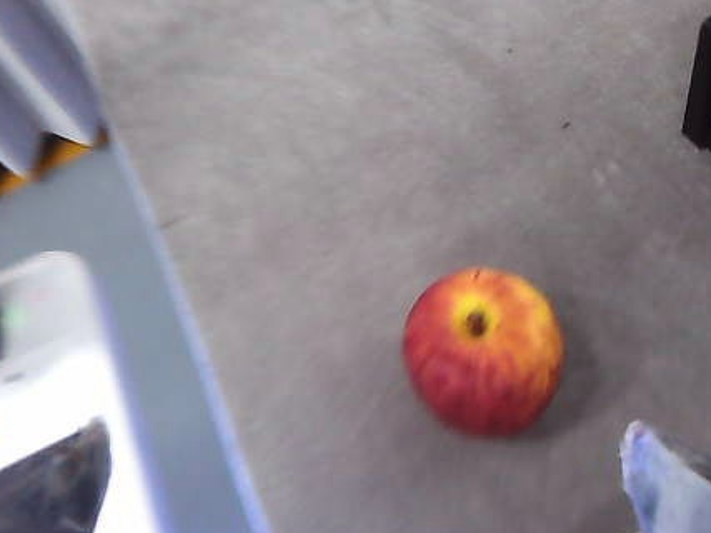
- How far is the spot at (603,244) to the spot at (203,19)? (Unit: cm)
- 34.3 cm
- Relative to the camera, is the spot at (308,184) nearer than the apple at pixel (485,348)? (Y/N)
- N
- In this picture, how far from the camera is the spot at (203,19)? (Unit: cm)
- 56.7 cm
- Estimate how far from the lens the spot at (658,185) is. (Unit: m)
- 0.404 m
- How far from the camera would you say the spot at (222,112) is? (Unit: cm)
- 51.3 cm
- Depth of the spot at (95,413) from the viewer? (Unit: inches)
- 16.1 in
